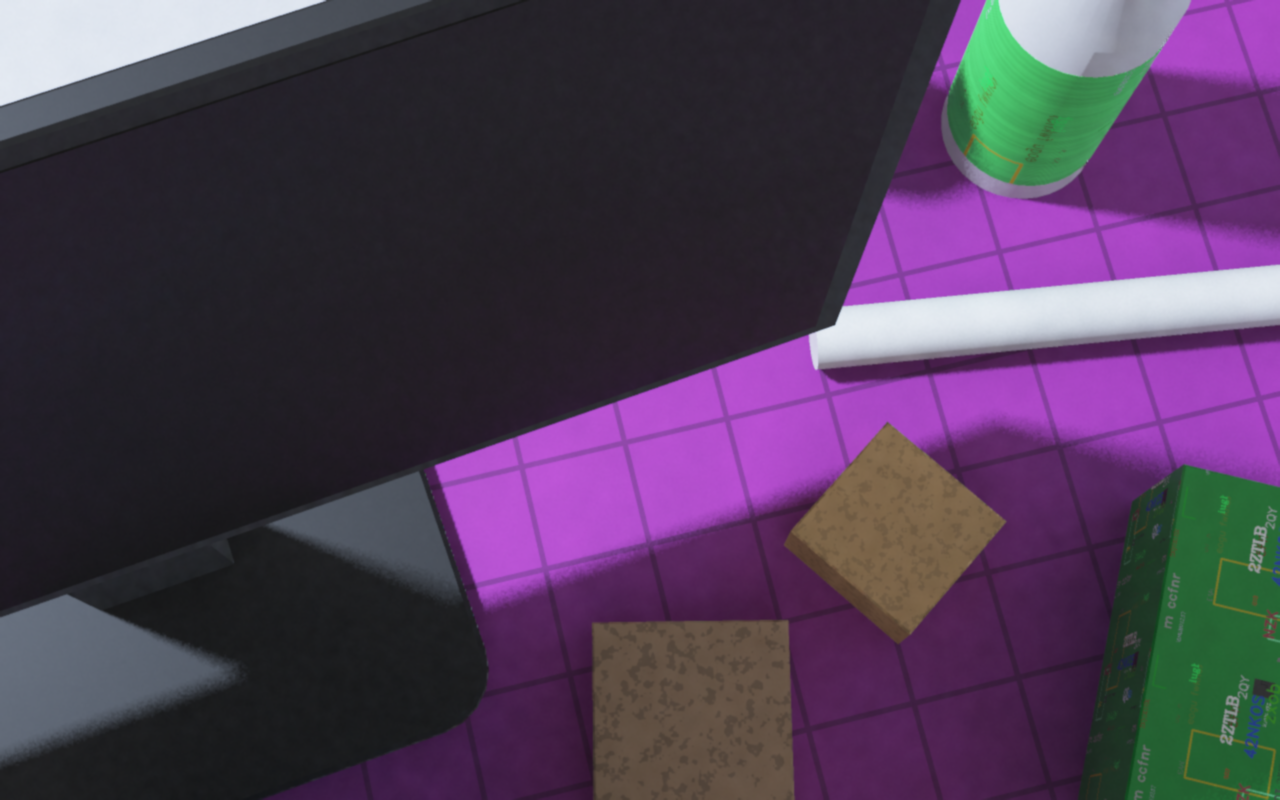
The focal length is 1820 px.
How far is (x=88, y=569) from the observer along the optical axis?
2.009 feet

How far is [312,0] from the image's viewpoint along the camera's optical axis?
5.537ft

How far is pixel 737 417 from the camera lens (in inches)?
29.55

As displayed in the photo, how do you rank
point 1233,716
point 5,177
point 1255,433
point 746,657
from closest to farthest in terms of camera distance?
point 5,177 < point 1233,716 < point 746,657 < point 1255,433

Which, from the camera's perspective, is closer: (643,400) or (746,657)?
(746,657)

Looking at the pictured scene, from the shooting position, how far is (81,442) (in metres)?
0.49

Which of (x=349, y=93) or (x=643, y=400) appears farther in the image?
(x=643, y=400)

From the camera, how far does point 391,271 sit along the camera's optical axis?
0.45m

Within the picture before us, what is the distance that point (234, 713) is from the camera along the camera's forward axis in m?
0.71

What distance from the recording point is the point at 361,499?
28.78 inches

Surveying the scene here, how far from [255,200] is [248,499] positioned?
9.39 inches

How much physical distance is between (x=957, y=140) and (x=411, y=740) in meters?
0.33

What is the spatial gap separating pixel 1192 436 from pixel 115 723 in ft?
1.47

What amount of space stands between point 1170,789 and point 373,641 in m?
0.30

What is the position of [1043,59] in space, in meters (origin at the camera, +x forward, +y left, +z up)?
(0.655, -0.145, 0.122)

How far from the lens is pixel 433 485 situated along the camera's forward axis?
743 mm

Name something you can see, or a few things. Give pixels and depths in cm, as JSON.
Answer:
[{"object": "box", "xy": [893, 533], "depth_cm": 70.6}]

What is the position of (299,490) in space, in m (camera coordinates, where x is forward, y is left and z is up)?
(0.613, 0.114, -0.030)
